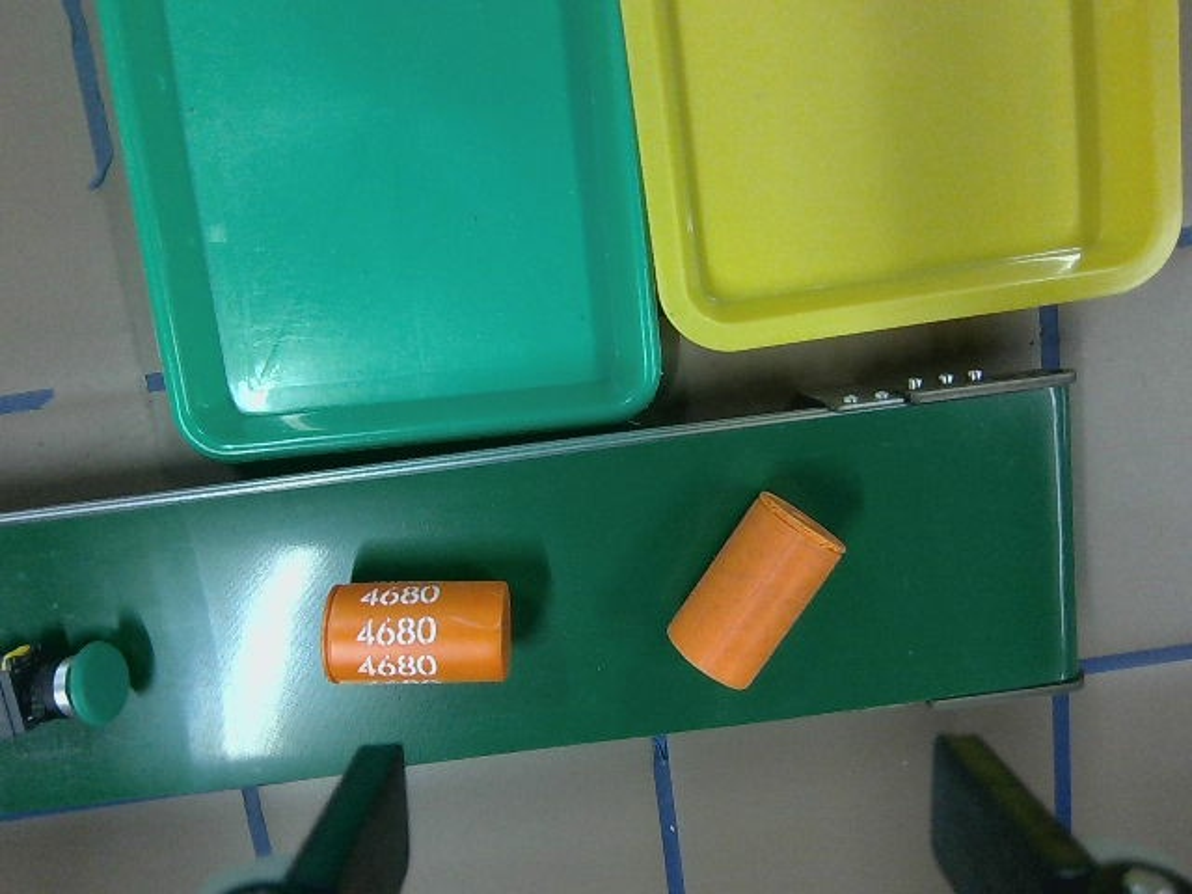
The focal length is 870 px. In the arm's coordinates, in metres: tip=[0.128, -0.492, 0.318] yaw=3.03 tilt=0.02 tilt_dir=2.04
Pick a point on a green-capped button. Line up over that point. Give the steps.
Green-capped button: pixel (97, 675)
Spot straight below the gripper: (621, 502)
Gap right in the image: about -0.247 m
Gap up in the image: about -0.074 m
Image right, in the arm's axes = (cos(yaw), sin(yaw)) = (cos(3.03), sin(3.03)) = (-0.994, 0.111)
Image up, in the arm's axes = (-sin(yaw), cos(yaw)) = (-0.111, -0.994)
Move = gap right * image right + gap up * image up = -0.247 * (-0.994, 0.111) + (-0.074) * (-0.111, -0.994) = (0.254, 0.046) m
Goal = tip + move = (0.128, -0.492) + (0.254, 0.046) = (0.382, -0.446) m
Distance to move = sqrt(0.254^2 + 0.046^2) = 0.258 m
Lined up to begin with (within 0.02 m)? 0.258 >= 0.02, so no
